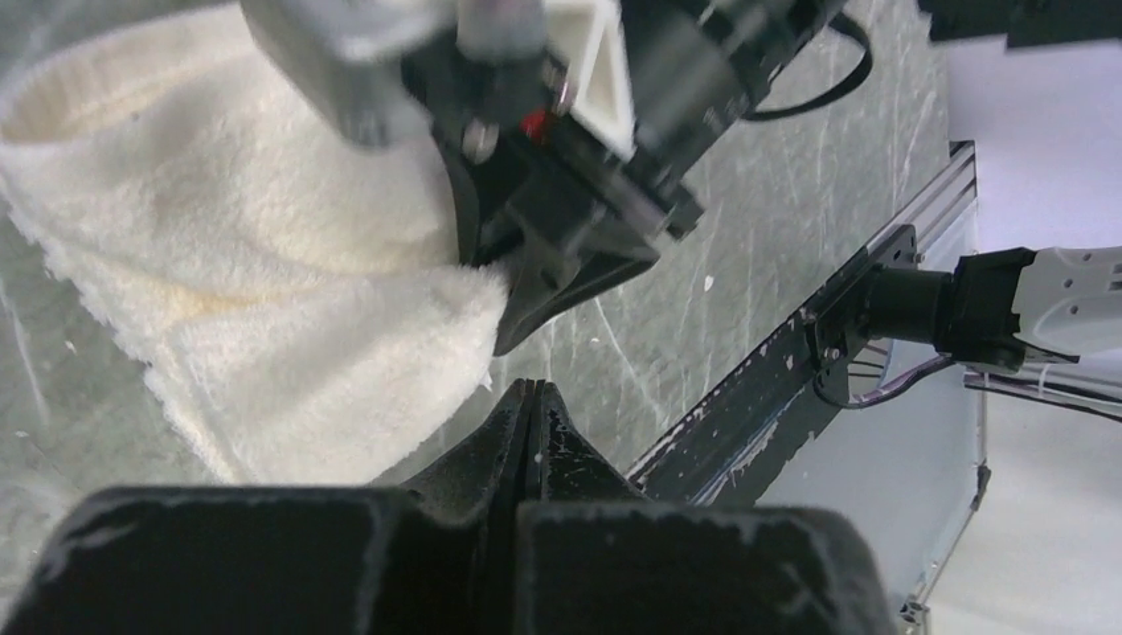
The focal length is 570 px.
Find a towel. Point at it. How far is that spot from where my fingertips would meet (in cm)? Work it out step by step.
Where the fingertips would meet: at (536, 388), depth: about 14.9 cm
Towel: at (250, 241), depth: about 18.8 cm
Ahead = object depth - fingertip depth = 18.8 - 14.9 = 3.9 cm
Right of the fingertips: about -9.6 cm
Down from the fingertips: about -4.4 cm
Total distance = sqrt(ahead^2 + right^2 + down^2) = sqrt(3.9^2 + (-9.6)^2 + (-4.4)^2) = 11.3 cm
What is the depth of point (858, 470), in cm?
56.8
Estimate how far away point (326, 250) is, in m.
0.205
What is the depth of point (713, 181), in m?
0.368
